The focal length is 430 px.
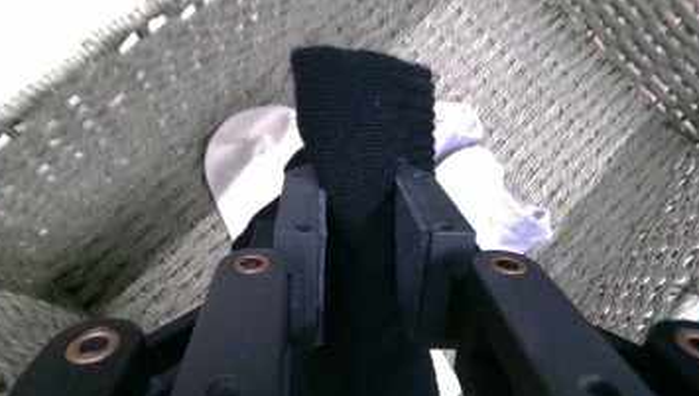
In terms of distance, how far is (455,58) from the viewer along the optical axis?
30.2 centimetres

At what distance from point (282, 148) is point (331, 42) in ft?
0.284

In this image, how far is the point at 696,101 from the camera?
11.97 inches

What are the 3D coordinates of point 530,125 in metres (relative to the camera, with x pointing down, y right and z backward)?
(-0.051, 0.126, -0.304)

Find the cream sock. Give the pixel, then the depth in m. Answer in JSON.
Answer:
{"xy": [245, 166], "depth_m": 0.248}

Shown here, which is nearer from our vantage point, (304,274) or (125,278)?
(304,274)

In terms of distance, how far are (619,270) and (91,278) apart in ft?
1.060

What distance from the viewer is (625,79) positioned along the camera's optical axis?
32.8 cm

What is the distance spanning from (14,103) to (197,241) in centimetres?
12.4

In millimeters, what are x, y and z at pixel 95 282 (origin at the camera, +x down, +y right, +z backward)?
(46, -139, -225)

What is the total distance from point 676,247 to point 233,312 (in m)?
0.289

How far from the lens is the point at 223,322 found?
2.38 inches

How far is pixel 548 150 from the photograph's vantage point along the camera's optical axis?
303 millimetres

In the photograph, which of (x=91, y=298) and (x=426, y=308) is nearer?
(x=426, y=308)

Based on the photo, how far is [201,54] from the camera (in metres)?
0.194

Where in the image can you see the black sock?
[361, 150]

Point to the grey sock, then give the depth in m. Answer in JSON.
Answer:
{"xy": [495, 205], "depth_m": 0.254}

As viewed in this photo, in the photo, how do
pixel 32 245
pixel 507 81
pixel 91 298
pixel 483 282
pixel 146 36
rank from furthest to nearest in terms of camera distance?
pixel 507 81 > pixel 91 298 > pixel 32 245 > pixel 146 36 > pixel 483 282

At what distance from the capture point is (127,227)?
9.21 inches

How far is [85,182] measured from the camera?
19.5cm
